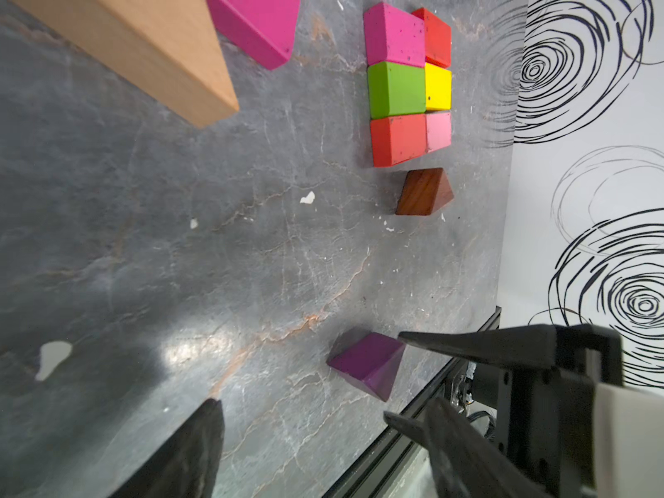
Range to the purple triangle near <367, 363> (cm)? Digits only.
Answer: 17.9
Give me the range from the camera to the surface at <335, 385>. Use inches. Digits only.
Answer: 7.5
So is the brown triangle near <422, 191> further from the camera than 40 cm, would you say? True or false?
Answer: False
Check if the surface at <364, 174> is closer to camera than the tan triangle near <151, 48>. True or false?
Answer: False
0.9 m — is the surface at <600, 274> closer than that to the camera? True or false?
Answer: True
